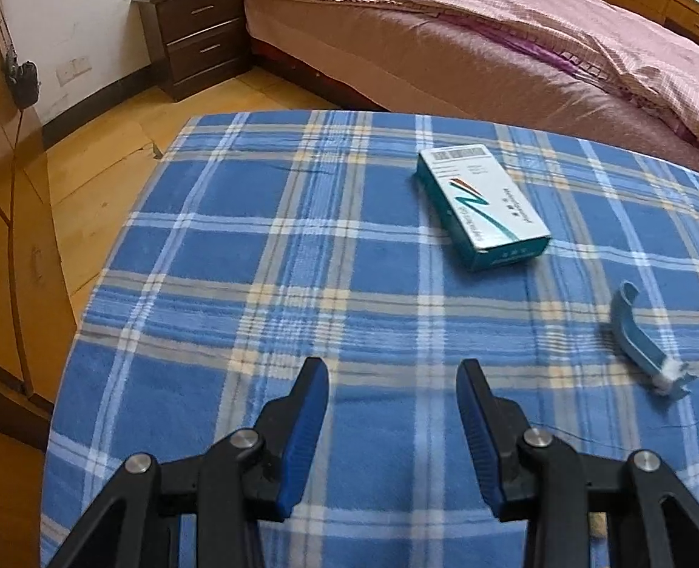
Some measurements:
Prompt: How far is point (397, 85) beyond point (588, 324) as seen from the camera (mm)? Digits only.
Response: 799

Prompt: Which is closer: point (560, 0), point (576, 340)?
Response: point (576, 340)

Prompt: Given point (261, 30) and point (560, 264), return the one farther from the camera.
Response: point (261, 30)

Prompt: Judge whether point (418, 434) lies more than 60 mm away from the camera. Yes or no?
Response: Yes

